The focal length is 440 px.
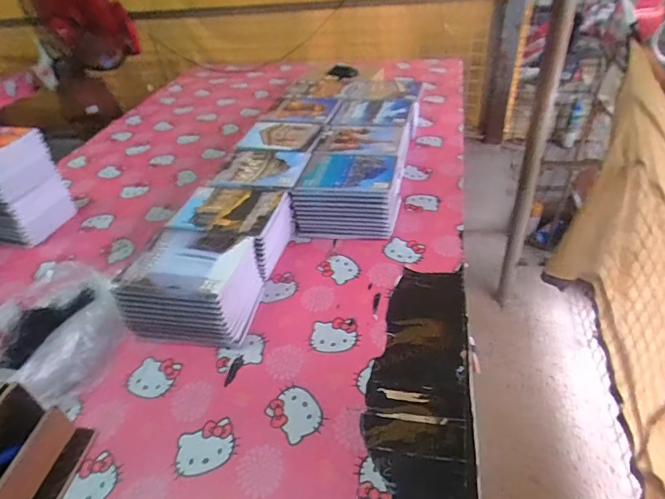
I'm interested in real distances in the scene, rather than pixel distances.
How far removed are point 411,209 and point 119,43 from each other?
1.839 metres

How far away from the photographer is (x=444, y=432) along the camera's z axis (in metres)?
0.606

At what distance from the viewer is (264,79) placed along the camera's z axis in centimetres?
182.8

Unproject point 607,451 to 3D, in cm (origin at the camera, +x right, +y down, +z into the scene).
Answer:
(91.4, 67.1, 146.2)

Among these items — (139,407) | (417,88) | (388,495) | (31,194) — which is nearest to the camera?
(388,495)

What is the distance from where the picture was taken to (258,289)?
0.839 metres

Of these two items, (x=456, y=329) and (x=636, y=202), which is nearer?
(x=456, y=329)

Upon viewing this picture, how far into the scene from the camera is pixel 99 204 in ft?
4.171

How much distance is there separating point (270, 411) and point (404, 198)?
24.25 inches

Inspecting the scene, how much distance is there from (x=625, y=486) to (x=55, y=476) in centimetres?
159.9

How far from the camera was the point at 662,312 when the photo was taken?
1.260m

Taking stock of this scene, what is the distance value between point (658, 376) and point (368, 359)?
105.3 centimetres

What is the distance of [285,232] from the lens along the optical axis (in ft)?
3.152

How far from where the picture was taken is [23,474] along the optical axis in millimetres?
565

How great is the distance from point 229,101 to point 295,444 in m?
1.429

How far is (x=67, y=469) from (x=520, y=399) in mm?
1517

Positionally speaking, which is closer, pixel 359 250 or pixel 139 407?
pixel 139 407

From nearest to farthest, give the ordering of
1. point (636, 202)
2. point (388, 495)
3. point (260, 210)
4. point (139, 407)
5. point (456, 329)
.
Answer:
point (388, 495) → point (139, 407) → point (456, 329) → point (260, 210) → point (636, 202)

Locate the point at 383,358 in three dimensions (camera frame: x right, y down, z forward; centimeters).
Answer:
(8.2, 17.6, 71.0)

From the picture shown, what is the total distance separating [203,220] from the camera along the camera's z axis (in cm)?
85.5

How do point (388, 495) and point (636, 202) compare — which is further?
point (636, 202)

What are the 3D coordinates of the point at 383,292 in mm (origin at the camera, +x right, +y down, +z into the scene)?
(95, 81, 830)

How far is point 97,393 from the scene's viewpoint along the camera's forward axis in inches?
27.91
